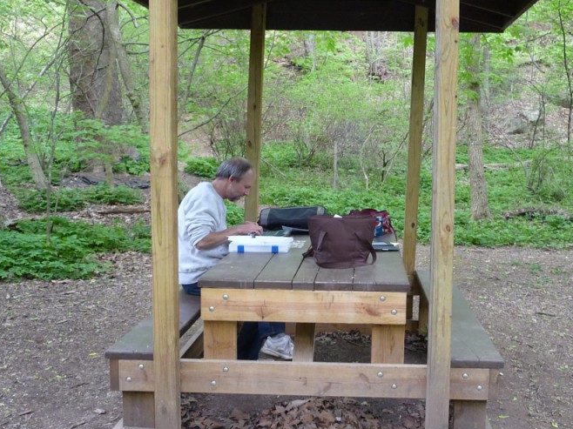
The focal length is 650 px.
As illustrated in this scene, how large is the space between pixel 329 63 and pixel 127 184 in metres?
5.02

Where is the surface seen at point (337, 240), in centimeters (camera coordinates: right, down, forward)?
(28, 14, 353)

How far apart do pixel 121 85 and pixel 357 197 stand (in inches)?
218

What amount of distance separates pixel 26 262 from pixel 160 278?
193 inches

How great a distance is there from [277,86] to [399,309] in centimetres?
1212

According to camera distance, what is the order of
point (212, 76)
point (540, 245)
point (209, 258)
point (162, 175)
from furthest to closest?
point (212, 76), point (540, 245), point (209, 258), point (162, 175)

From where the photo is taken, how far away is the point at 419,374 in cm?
320

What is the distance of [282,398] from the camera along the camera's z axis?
13.6ft

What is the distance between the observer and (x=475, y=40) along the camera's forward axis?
8.87 metres

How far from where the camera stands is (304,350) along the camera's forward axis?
361 centimetres

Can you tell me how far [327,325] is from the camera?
16.0ft

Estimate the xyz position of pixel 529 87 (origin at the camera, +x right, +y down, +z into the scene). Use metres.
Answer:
(7.19, -3.77, 18.56)

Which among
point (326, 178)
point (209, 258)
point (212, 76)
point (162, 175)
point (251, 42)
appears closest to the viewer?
point (162, 175)

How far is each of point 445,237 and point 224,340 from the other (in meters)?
1.30

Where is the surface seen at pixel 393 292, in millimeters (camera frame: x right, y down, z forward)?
(543, 397, 3261)

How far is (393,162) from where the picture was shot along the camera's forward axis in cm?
1403

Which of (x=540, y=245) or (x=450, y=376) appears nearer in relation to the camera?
(x=450, y=376)

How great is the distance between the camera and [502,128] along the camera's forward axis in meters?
19.5

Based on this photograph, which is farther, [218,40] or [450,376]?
[218,40]

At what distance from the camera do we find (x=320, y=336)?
17.6 ft

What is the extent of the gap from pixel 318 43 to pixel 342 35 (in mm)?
6183

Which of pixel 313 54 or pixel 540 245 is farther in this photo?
pixel 313 54

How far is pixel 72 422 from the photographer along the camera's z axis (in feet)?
12.8
